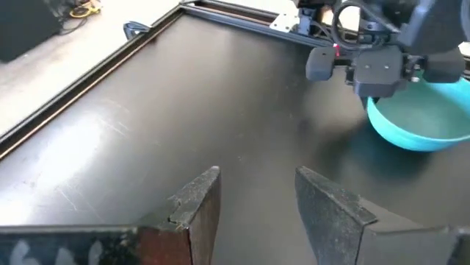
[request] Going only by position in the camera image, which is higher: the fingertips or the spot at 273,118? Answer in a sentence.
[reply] In the camera image, the spot at 273,118 appears higher than the fingertips.
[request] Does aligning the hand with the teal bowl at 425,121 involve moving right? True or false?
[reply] True
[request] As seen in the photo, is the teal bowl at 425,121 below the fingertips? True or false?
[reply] False.
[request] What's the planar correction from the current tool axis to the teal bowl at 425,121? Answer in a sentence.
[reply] It's 0.300 m to the right and 0.056 m down in the gripper's frame.
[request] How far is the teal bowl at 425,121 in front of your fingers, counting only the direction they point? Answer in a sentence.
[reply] Along where the gripper points, the separation between its tips and the teal bowl at 425,121 is 0.277 m.
